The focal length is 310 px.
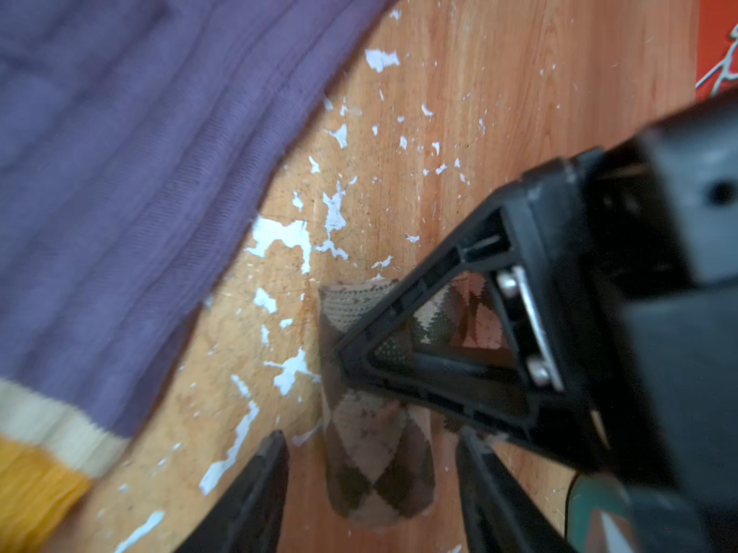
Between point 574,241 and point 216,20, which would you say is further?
point 216,20

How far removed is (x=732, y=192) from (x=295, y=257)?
0.119 metres

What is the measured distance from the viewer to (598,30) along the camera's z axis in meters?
0.259

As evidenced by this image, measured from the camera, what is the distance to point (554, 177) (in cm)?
5.9

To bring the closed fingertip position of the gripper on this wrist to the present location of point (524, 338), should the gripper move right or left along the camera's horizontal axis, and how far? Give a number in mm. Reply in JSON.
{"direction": "right", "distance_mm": 37}

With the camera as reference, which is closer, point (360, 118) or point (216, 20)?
point (216, 20)

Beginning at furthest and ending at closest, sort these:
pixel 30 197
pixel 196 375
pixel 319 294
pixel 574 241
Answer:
pixel 319 294 → pixel 196 375 → pixel 30 197 → pixel 574 241

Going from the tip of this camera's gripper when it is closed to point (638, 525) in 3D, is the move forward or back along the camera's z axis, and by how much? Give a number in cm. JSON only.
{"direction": "back", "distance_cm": 4.5}

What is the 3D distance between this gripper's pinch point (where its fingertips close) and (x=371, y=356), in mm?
26

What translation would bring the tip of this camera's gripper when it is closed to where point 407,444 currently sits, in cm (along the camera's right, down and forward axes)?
(1.3, 0.8, 1.7)

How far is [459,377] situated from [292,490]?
0.287 ft

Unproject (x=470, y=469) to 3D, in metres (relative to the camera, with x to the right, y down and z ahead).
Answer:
(0.027, 0.048, 0.083)

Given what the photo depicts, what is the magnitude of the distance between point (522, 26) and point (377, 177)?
0.162 m

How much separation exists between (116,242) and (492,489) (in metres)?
0.116

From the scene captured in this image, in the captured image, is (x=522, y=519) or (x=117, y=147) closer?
(x=522, y=519)

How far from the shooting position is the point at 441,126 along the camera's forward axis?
0.169 meters

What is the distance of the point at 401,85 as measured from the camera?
0.506 feet

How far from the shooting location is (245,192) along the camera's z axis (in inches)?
4.40

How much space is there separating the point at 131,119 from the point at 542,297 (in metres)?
0.119

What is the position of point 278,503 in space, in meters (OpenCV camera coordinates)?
(-0.024, 0.057, 0.086)

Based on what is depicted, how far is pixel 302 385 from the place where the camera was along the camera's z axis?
0.132 meters

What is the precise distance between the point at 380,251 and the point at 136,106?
0.331ft

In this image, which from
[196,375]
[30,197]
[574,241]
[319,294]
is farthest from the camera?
[319,294]

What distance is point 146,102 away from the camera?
0.305ft

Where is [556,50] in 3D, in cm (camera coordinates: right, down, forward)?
(14.1, -15.9, 22.6)

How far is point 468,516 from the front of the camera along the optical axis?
86mm

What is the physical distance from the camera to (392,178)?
153mm
